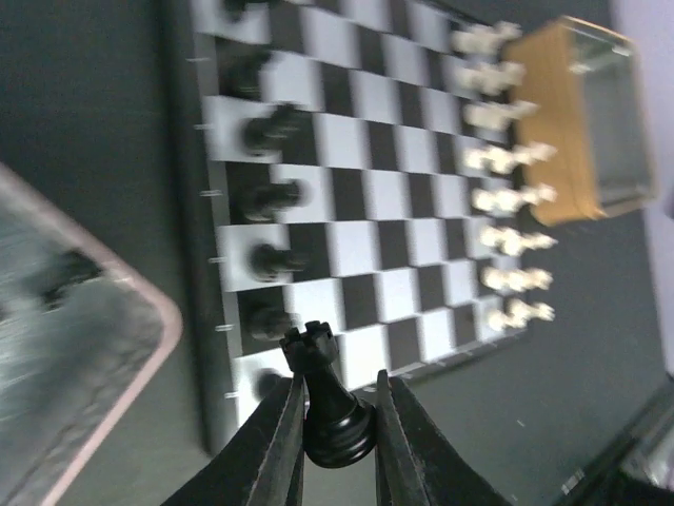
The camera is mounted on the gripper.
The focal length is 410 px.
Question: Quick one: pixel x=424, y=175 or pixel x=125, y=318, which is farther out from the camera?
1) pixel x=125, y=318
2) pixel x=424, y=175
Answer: 2

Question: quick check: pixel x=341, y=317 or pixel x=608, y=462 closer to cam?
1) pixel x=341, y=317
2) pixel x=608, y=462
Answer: 1

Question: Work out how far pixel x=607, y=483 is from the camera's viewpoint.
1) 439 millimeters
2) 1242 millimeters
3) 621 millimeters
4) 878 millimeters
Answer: 1

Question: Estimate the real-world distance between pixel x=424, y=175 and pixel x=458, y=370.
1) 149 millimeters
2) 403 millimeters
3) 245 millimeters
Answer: 1

